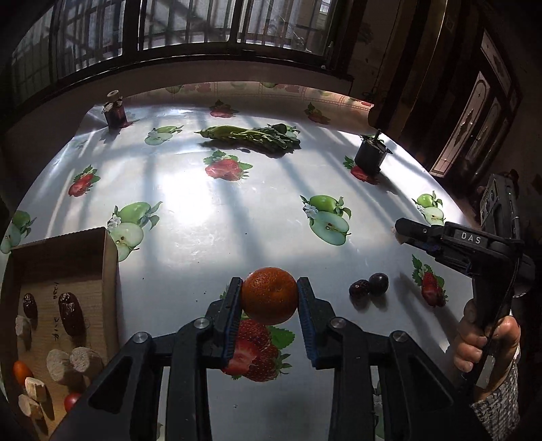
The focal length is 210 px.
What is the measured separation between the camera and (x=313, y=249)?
237mm

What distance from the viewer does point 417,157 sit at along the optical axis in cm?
118.8

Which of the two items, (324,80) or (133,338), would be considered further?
(324,80)

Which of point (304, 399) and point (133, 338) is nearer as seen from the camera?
point (133, 338)

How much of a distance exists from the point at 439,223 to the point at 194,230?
43.2 cm

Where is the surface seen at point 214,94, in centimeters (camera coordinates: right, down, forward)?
(-14.9, -35.8, 45.8)

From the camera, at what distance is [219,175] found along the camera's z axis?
0.965ft

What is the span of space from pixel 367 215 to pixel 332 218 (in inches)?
2.60

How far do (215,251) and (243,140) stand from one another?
0.246 metres

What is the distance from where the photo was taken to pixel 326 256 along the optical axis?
0.767 ft

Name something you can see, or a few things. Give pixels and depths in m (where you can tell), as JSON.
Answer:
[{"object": "cardboard box", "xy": [67, 288]}, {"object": "orange", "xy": [270, 294], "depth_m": 0.105}]

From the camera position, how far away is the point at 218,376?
13.8 centimetres

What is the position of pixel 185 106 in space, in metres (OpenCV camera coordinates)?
(-0.224, -0.323, 0.452)

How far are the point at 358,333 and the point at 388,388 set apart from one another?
0.027 meters

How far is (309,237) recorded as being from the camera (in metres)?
0.248

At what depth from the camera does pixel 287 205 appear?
275 millimetres

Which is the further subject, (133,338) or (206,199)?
(206,199)

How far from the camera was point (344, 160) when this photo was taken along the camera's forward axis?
1.288 feet
